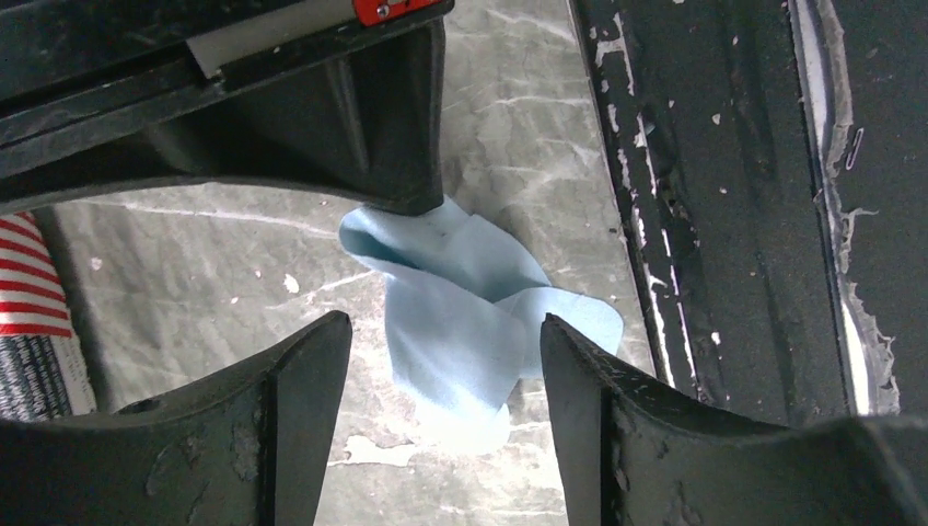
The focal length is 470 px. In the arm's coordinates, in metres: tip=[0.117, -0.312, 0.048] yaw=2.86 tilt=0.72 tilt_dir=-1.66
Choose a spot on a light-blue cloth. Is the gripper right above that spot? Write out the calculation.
Light-blue cloth: at (472, 295)
Going straight down, the gripper lands at: (460, 297)
Error right in the picture ≈ 0.004 m
Error up in the picture ≈ 0.000 m
Picture right, in the arm's axes = (cos(yaw), sin(yaw)) = (cos(2.86), sin(2.86)) = (-0.961, 0.278)
Picture up, in the arm's axes = (-sin(yaw), cos(yaw)) = (-0.278, -0.961)
Move = error right × picture right + error up × picture up = 0.004 × (-0.961, 0.278) + 0.000 × (-0.278, -0.961) = (-0.004, 0.001) m
Target = tip + move = (0.117, -0.312) + (-0.004, 0.001) = (0.113, -0.311) m
Distance to move = √((-0.004)² + 0.001²) = 0.004 m
Lined up (within 0.02 m)? 0.004 < 0.02, so yes
